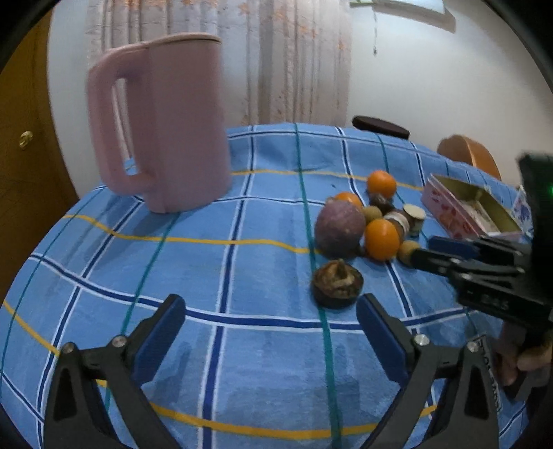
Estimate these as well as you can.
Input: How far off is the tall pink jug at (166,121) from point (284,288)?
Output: My estimate is 202 millimeters.
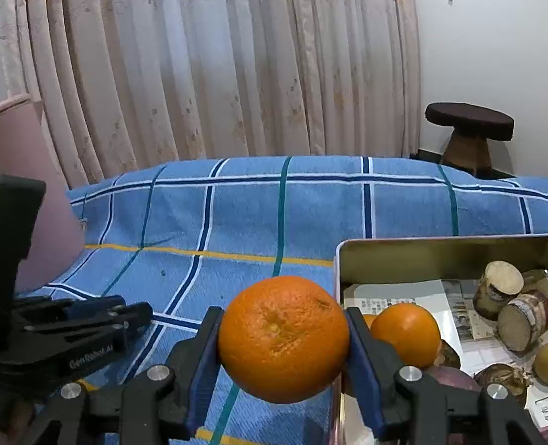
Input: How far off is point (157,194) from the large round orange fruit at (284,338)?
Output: My estimate is 281 millimeters.
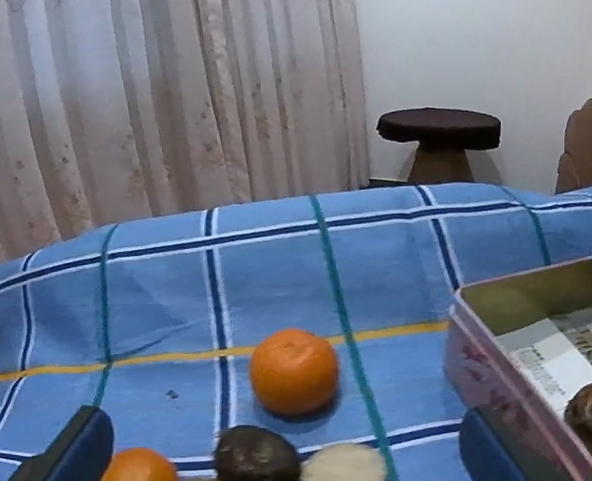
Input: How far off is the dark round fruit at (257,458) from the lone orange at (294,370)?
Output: My estimate is 52 millimeters.
